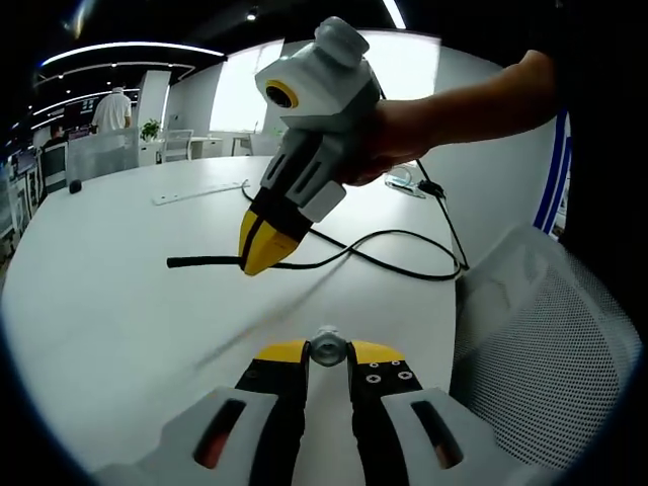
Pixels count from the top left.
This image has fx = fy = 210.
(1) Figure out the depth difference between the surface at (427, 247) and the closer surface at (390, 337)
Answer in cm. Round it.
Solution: 25
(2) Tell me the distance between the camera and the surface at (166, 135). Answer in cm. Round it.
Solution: 214
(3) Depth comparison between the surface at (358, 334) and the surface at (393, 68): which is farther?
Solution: surface at (393, 68)
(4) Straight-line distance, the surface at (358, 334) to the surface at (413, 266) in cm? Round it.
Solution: 20
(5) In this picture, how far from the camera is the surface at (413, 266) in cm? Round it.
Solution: 35
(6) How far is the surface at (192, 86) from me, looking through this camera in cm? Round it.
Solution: 347
